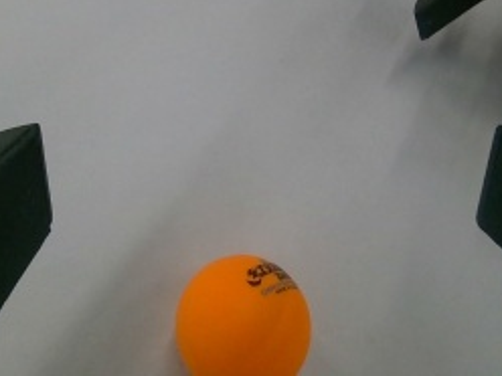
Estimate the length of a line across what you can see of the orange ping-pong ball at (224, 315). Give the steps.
Actual size ≈ 3.8 cm
Edges: (177, 315), (310, 315)
Size in the image = 310 − 177 = 133 px
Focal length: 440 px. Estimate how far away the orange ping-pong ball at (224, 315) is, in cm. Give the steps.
Depth = focal length × actual size / size in the image = 440 × 3.8 / 133 = 12.6 cm
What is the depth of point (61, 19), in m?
0.21
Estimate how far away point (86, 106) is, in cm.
18.7
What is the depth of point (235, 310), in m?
0.12
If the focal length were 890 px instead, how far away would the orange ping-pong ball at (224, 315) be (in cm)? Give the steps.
Depth = focal length × actual size / size in the image = 890 × 3.8 / 133 = 25.4 cm
